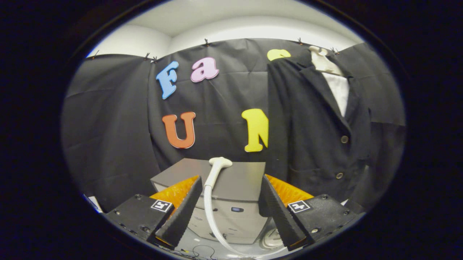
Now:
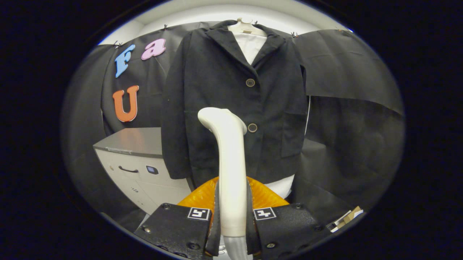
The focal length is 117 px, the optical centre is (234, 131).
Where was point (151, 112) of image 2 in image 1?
[210, 142]
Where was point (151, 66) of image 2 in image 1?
[206, 90]
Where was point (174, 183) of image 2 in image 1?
[259, 221]
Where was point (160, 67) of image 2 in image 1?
[218, 94]
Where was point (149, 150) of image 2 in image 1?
[240, 197]
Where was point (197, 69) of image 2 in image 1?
[307, 126]
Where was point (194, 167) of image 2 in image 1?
hidden
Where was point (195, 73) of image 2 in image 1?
[305, 130]
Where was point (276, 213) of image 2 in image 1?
on the gripper
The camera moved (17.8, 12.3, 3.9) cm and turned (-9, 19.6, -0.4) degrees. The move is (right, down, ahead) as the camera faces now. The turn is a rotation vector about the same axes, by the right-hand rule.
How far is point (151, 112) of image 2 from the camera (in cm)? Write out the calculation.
Same point in image 1: (210, 142)
Lens distortion: too large to triangulate
Depth by eye ≈ 64.0 cm
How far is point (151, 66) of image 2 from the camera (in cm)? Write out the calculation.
Same point in image 1: (206, 90)
Lens distortion: too large to triangulate
Depth by eye ≈ 51.7 cm
